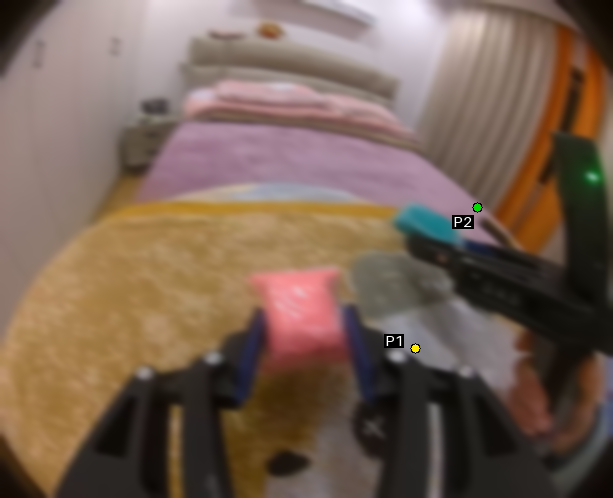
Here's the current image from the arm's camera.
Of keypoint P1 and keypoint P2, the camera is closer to keypoint P1.
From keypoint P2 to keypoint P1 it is 141.1 cm.
